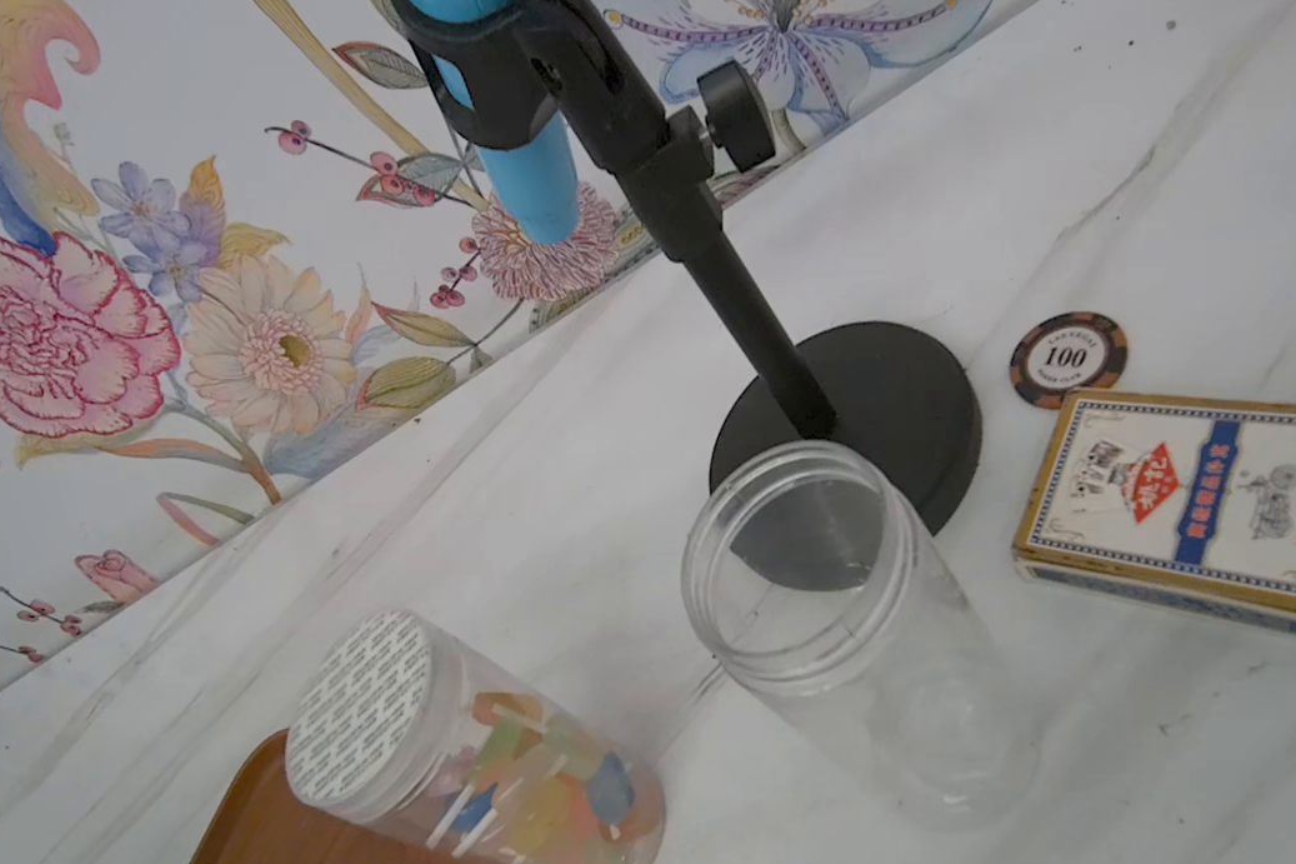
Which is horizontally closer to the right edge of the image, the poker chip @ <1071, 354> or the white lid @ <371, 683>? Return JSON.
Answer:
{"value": "the poker chip"}
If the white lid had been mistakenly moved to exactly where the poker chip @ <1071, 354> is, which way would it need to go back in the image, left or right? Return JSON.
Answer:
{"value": "left"}
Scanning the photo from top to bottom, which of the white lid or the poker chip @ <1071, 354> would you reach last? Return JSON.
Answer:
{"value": "the white lid"}
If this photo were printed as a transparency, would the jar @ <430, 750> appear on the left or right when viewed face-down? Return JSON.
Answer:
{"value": "right"}
